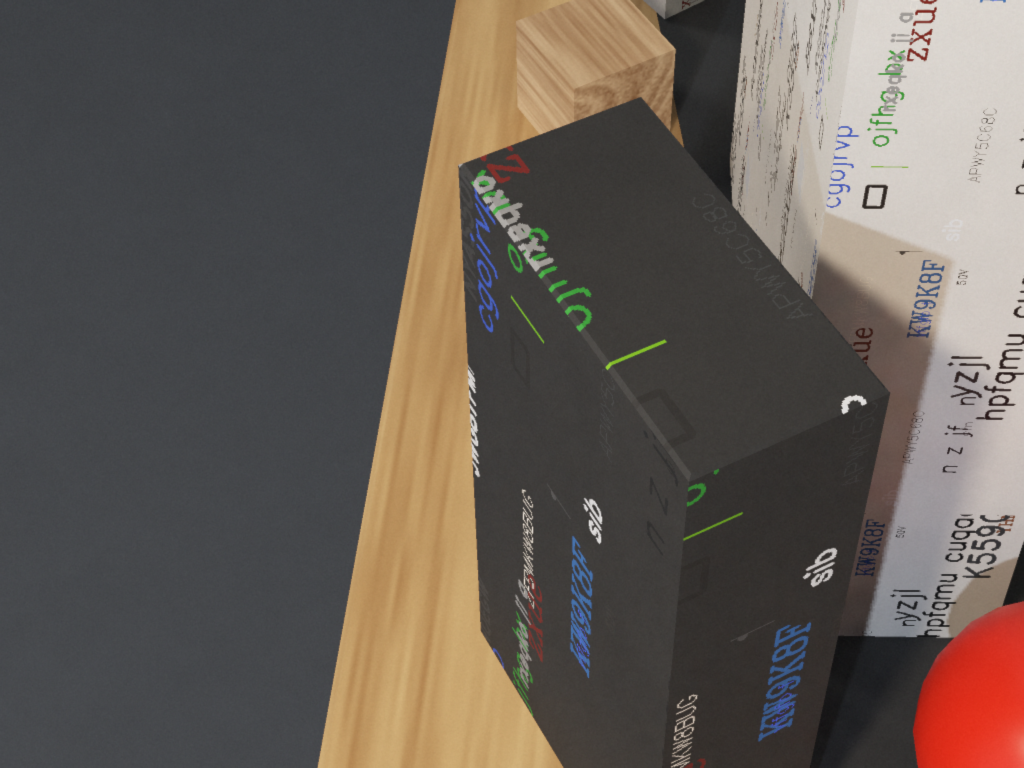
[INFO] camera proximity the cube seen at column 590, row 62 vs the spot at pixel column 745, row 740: the spot at pixel column 745, row 740
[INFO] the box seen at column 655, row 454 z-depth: 0.315 m
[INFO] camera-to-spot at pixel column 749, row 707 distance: 0.377 m
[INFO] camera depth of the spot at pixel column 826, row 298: 0.376 m
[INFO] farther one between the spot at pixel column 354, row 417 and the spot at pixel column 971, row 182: the spot at pixel column 354, row 417
